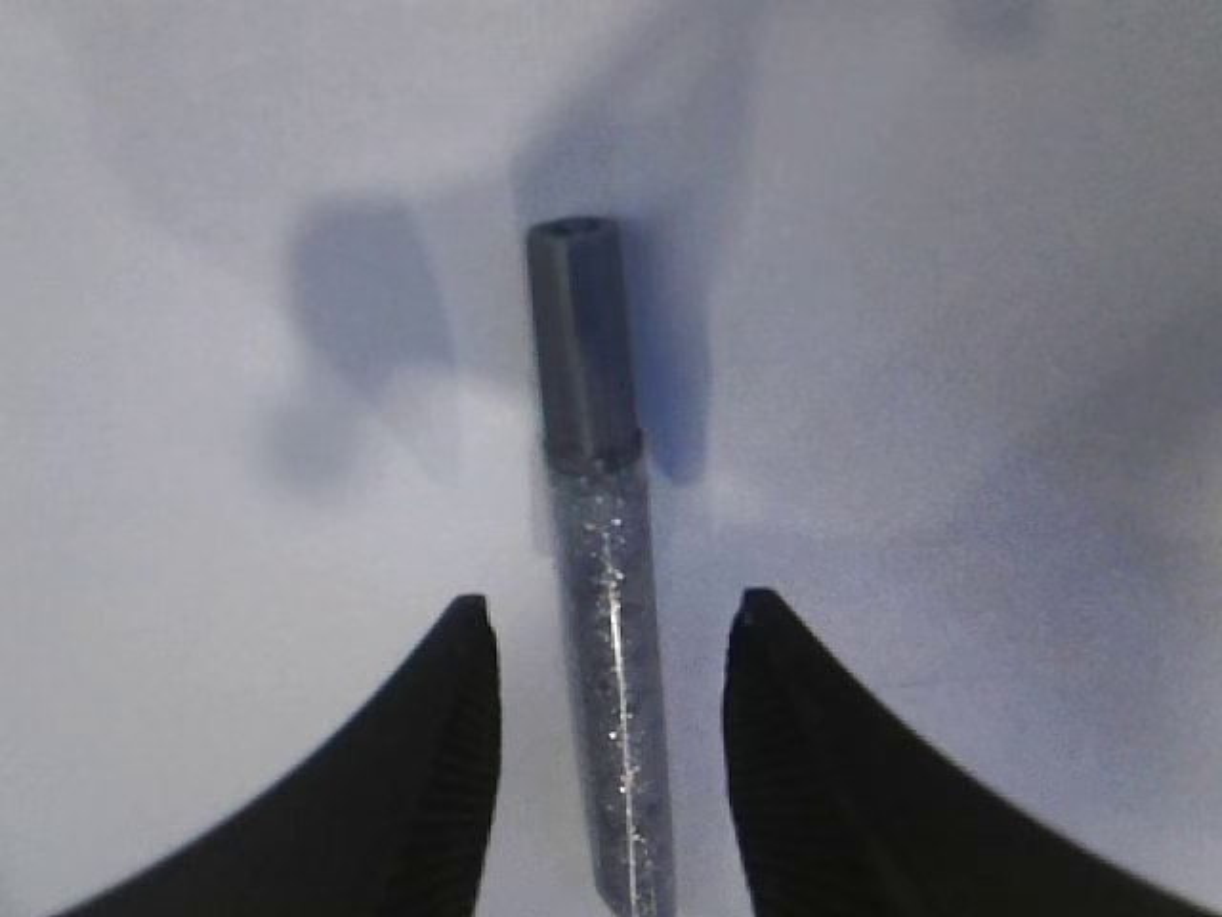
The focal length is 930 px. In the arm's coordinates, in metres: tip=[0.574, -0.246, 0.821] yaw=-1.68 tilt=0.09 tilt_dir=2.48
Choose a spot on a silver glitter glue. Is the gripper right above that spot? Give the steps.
Silver glitter glue: at (594, 480)
Spot straight below the gripper: (608, 556)
Gap right in the image ~ -0.001 m
Gap up in the image ~ 0.013 m
Image right, in the arm's axes = (cos(yaw), sin(yaw)) = (cos(-1.68), sin(-1.68)) = (-0.109, -0.994)
Image up, in the arm's axes = (-sin(yaw), cos(yaw)) = (0.994, -0.109)
Move = gap right * image right + gap up * image up = -0.001 * (-0.109, -0.994) + 0.013 * (0.994, -0.109) = (0.013, 0.000) m
Target = tip + move = (0.574, -0.246) + (0.013, 0.000) = (0.587, -0.246) m
Length of the move = sqrt(0.013**2 + 0.000**2) = 0.013 m
Lined up (within 0.02 m)? 0.013 < 0.02, so yes
